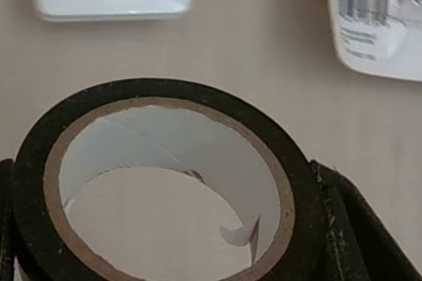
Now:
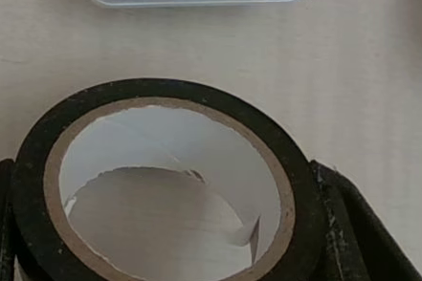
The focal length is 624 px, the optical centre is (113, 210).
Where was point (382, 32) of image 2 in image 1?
[257, 39]
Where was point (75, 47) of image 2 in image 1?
[35, 49]
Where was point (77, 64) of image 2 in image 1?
[37, 61]
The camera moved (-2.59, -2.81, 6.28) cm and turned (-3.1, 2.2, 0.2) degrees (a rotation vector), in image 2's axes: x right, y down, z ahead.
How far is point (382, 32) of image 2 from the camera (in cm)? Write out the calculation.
In image 1: (257, 39)
Lens distortion: small
With the camera's turn undone = (257, 39) rotated by (3.1, -2.2, -0.2) degrees = (233, 3)
Disparity in x = 233 - 382 = -149 px
Pixels from centre = 233 - 113 = 120 px
Depth = (focal length * move right - pixels from centre * move ahead) / disparity = (624 * (-2.59) - 120 * 6.28) / (-149) = (-1616.16 - 753.6) / (-149) = -2369.76 / (-149) = 15.9 cm
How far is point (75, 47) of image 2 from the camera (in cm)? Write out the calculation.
In image 1: (35, 49)
Lens distortion: small
With the camera's turn undone = (35, 49) rotated by (3.1, -2.2, -0.2) degrees = (8, 12)
Disparity in x = 8 - 75 = -67 px
Pixels from centre = 8 - 113 = -105 px
Depth = (focal length * move right - pixels from centre * move ahead) / disparity = (624 * (-2.59) - (-105) * 6.28) / (-67) = (-1616.16 - (-659.4)) / (-67) = -956.76 / (-67) = 14.3 cm
